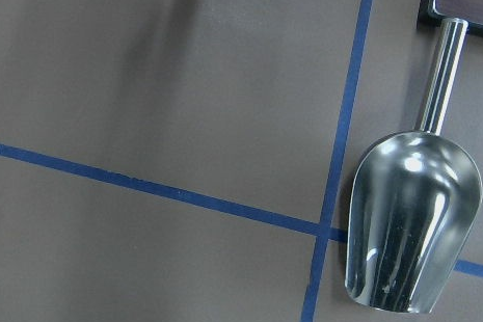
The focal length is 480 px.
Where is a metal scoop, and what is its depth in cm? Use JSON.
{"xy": [416, 198], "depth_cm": 37.2}
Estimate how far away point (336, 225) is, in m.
0.41
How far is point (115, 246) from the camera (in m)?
0.41
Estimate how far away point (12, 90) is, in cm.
43.4
